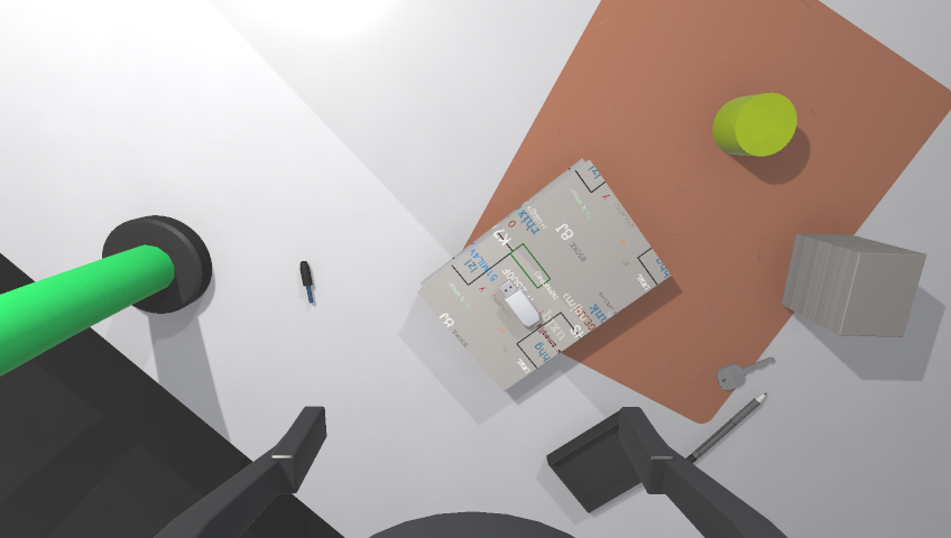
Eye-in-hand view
### Check whether the end effector's approach axis comes within 3.8 cm of the plug at column 519, row 304.
Options: Yes | No
No

### how much to move the arm left or right and up or down so it lines up with the cylinder at column 755, row 124
Options: left 22.5 cm, then up 12.2 cm | right 22.5 cm, then up 12.2 cm | right 22.5 cm, then down 12.2 cm | left 22.5 cm, then down 12.2 cm
right 22.5 cm, then up 12.2 cm

### Determine the lateral and vertical displacement of the end effector required to align it with the tray at column 594, row 465 in the end effector's frame.
Options: right 12.9 cm, then down 22.1 cm | left 12.9 cm, then down 22.1 cm | left 12.9 cm, then up 22.1 cm | right 12.9 cm, then up 22.1 cm
right 12.9 cm, then down 22.1 cm

